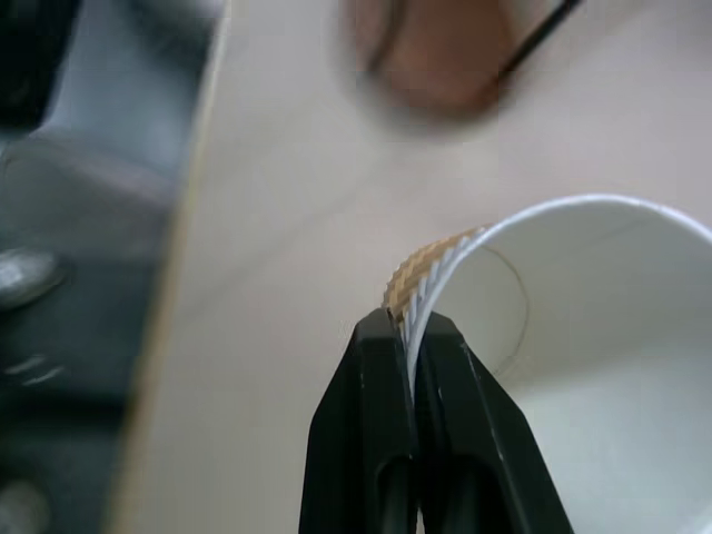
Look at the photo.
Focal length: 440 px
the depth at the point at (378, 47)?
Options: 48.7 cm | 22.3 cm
22.3 cm
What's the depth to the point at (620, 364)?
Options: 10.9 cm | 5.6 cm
10.9 cm
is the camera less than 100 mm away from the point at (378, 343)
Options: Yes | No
Yes
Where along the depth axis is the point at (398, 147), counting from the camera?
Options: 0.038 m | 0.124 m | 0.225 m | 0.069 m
0.225 m
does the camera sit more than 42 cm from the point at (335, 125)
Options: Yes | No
No
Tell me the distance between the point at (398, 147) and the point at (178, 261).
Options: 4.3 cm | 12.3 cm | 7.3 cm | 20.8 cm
12.3 cm
